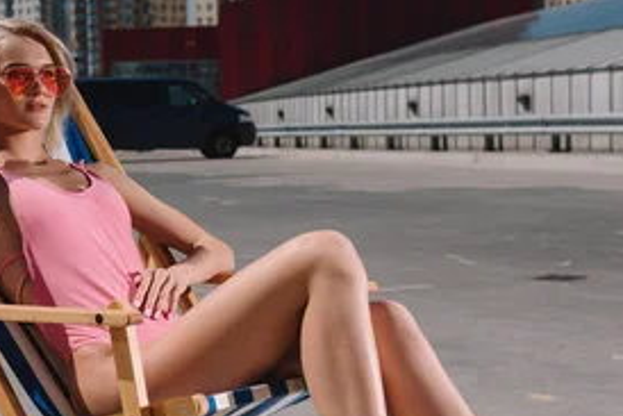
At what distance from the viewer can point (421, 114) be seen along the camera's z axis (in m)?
35.2

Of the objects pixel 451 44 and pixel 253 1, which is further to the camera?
pixel 253 1

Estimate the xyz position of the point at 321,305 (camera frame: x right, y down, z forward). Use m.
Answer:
(0.02, 0.22, 3.29)

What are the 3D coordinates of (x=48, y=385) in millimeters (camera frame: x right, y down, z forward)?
(-656, 444, 3620)

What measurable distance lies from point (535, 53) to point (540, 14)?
12187 millimetres

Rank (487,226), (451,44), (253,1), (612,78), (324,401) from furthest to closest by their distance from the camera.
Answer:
(253,1)
(451,44)
(612,78)
(487,226)
(324,401)

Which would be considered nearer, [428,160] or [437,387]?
[437,387]

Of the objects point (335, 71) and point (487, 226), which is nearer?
point (487, 226)

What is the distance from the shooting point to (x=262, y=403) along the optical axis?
11.1 ft

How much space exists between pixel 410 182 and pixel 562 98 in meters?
8.87

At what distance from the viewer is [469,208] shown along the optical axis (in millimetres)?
15830

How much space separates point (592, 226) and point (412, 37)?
131ft

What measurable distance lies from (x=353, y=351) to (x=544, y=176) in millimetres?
19721

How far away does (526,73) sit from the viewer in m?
30.8

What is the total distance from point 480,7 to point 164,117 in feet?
73.3

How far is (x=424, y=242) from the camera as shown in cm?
1198

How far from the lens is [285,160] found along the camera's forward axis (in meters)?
33.4

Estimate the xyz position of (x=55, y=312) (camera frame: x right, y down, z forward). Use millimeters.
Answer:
(-591, 242, 3351)

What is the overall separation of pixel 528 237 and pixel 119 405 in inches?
359

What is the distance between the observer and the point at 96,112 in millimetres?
33882

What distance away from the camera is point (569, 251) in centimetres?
1112

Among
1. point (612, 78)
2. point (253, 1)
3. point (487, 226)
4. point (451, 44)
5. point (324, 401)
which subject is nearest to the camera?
point (324, 401)

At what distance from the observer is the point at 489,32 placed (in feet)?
149
